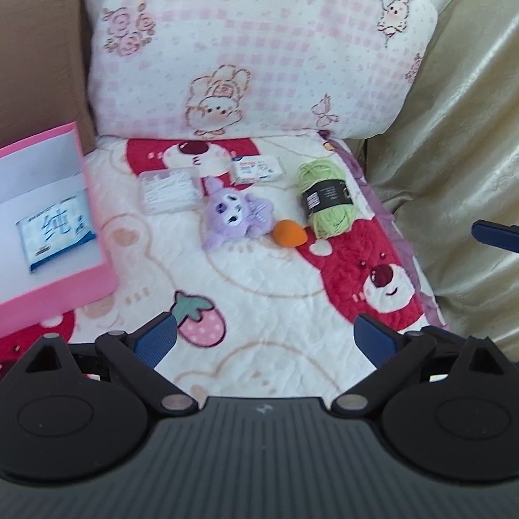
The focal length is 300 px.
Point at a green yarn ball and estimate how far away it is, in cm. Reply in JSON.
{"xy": [329, 222], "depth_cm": 43.2}
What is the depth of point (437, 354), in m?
0.084
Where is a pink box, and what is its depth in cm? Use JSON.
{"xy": [36, 179], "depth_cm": 34.2}
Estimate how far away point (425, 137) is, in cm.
69.2
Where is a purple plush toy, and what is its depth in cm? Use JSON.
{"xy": [234, 215], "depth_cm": 40.6}
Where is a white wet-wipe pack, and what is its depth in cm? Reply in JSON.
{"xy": [61, 228], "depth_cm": 33.5}
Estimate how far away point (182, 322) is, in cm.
36.0
